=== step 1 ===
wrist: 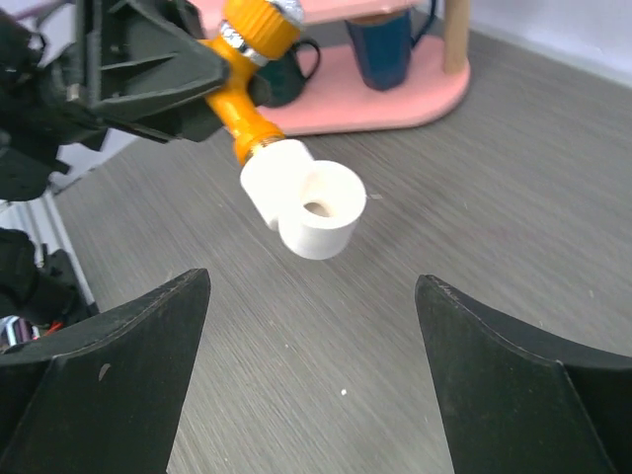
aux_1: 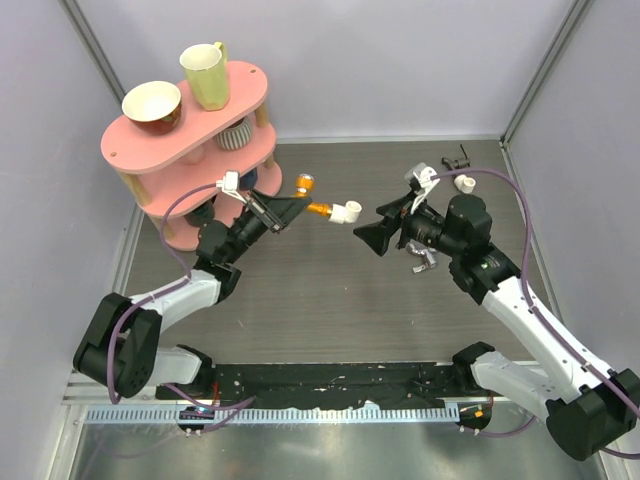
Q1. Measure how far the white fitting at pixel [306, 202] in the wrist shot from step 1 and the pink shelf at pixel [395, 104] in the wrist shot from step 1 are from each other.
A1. about 41.4 cm

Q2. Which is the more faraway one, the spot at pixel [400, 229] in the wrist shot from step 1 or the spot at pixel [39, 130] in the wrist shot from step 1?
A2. the spot at pixel [400, 229] in the wrist shot from step 1

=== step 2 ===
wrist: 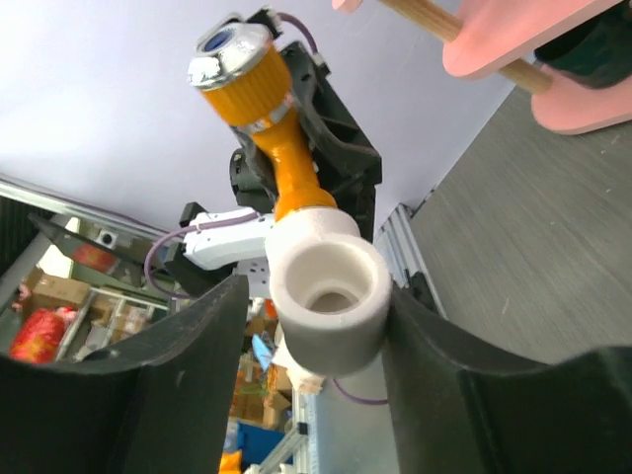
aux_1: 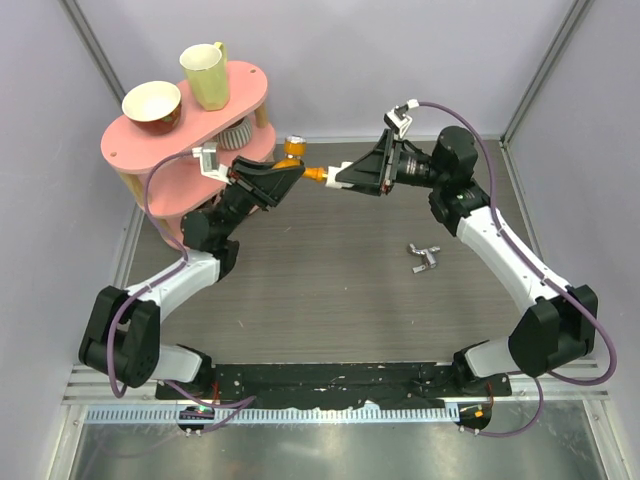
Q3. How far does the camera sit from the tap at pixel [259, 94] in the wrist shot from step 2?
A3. about 15.6 cm

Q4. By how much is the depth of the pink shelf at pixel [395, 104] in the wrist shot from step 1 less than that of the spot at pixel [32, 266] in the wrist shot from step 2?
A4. 249.7 cm

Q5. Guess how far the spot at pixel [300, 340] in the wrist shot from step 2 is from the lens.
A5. about 11.5 cm

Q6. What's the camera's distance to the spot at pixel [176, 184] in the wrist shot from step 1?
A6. about 60.4 cm

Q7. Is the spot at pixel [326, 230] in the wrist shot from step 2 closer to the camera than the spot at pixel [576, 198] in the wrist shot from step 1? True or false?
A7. true

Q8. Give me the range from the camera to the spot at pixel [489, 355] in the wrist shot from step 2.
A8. about 7.2 cm

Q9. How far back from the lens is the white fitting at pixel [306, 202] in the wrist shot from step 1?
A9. about 16.6 cm

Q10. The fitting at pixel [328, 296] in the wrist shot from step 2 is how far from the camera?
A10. about 13.3 cm

